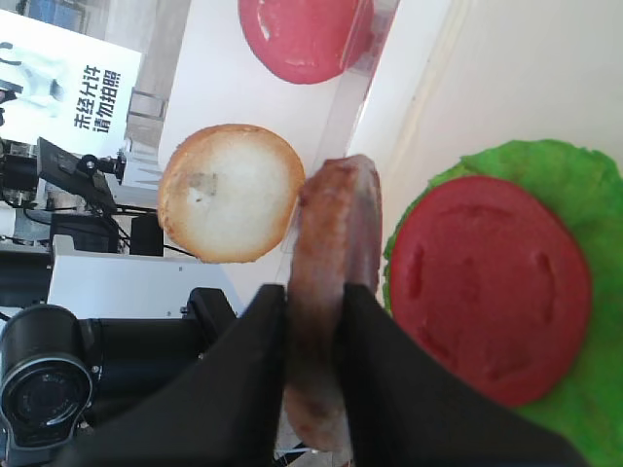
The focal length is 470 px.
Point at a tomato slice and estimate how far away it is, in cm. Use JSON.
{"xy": [490, 287], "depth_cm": 17.0}
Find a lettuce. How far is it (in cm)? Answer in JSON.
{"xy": [574, 180], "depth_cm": 15.7}
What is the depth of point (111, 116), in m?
2.72
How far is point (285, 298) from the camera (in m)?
0.11
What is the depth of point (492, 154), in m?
0.18
